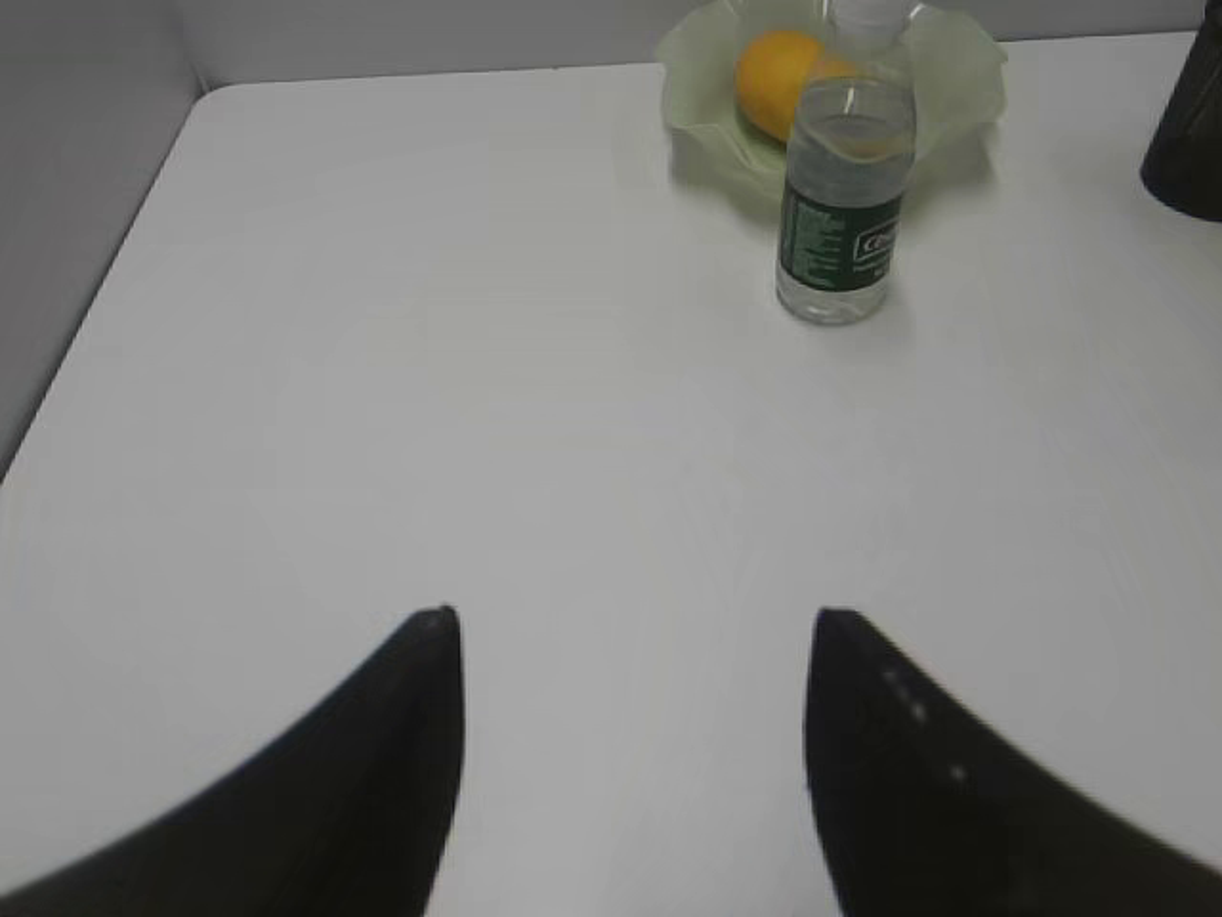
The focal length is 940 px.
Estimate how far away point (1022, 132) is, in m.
0.61
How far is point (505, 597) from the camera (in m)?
0.40
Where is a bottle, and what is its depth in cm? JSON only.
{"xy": [854, 125], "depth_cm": 42.3}
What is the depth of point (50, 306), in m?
0.51
